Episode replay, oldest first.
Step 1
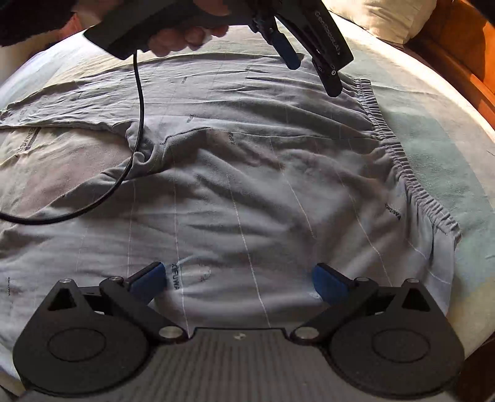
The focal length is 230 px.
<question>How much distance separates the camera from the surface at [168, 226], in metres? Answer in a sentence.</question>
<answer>The camera is 0.16 m from the surface at [168, 226].</answer>
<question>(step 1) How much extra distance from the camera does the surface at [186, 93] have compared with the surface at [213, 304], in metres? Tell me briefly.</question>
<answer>Roughly 0.11 m farther from the camera.</answer>
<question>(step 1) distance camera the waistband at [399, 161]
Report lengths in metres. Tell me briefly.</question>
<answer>Roughly 0.18 m from the viewpoint.</answer>
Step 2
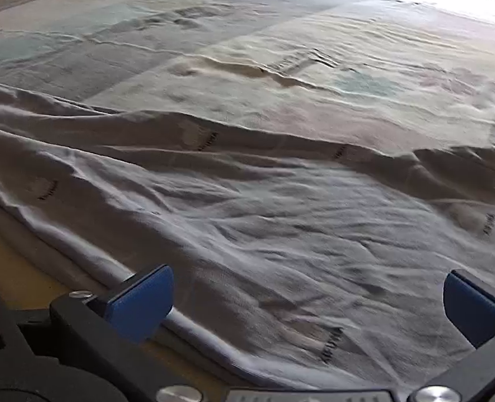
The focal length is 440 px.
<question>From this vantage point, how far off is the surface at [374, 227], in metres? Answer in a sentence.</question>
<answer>That's 0.22 m.</answer>
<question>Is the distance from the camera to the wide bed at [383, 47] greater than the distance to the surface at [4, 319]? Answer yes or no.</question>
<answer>Yes.</answer>
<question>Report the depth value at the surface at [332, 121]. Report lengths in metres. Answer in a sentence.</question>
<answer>That's 0.35 m.</answer>
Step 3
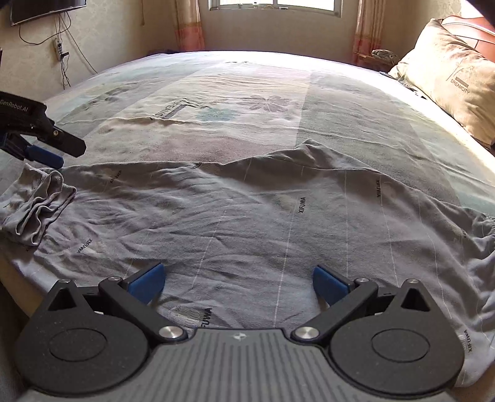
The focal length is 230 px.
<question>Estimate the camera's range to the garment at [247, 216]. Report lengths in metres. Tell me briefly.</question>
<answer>Depth: 0.18 m.</answer>
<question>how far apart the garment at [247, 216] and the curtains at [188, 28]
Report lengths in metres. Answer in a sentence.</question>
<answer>I get 2.64 m.</answer>
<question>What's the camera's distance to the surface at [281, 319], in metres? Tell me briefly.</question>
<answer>About 0.12 m from the camera.</answer>
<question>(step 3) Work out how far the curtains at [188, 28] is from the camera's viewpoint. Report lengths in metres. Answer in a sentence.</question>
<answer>The depth is 1.83 m.</answer>
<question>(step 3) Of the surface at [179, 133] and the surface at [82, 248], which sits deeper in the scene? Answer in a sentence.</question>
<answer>The more distant is the surface at [179, 133].</answer>
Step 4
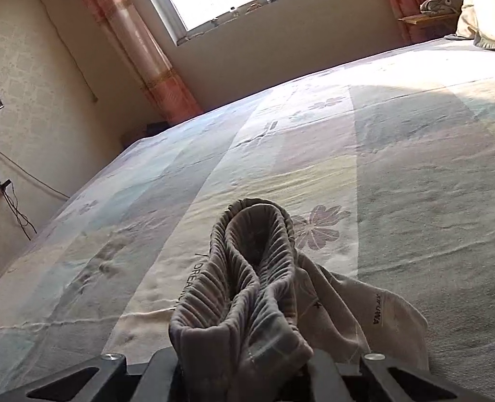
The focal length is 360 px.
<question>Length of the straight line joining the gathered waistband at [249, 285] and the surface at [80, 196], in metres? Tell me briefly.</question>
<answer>1.47 m or so.</answer>
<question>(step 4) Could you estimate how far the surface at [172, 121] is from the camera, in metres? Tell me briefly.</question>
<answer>Approximately 2.66 m.</answer>
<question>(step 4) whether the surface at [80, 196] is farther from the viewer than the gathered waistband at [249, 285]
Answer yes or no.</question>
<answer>Yes.</answer>
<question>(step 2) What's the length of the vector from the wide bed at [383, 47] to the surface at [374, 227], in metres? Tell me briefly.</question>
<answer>~0.41 m</answer>
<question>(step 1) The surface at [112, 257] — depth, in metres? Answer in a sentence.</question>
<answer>It's roughly 0.15 m from the lens.</answer>
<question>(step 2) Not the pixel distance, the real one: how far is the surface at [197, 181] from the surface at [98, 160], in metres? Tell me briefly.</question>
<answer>Somewhere around 0.08 m.</answer>
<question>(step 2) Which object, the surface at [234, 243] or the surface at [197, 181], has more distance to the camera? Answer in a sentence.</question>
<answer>The surface at [197, 181] is the more distant one.</answer>
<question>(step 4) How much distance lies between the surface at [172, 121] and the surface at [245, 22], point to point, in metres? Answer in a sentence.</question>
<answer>That's roughly 0.93 m.</answer>
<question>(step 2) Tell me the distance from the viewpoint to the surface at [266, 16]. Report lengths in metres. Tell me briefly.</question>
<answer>Approximately 0.69 m.</answer>
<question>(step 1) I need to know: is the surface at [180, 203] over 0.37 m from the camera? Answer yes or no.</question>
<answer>No.</answer>
